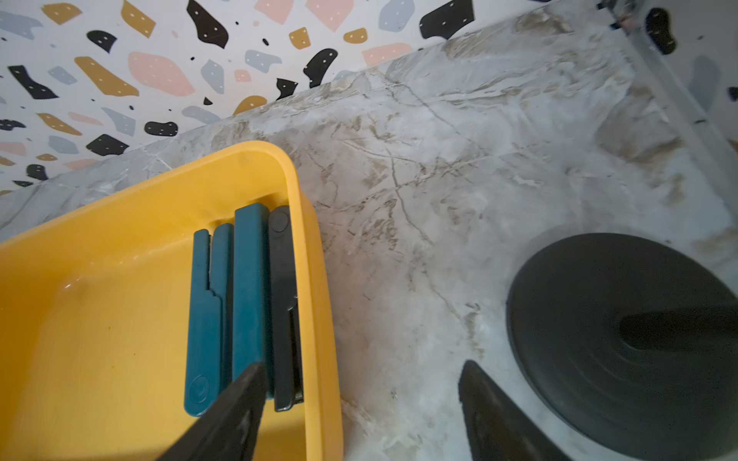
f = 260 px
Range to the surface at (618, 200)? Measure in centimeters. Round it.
Depth: 18 centimeters.

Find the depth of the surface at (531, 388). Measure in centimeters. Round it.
It's about 16 centimeters away.

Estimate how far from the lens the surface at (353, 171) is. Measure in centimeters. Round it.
Depth: 25 centimeters.

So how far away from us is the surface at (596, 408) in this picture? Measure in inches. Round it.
Roughly 5 inches.

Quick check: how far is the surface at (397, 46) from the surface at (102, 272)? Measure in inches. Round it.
16 inches

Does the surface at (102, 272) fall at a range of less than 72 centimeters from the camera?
Yes

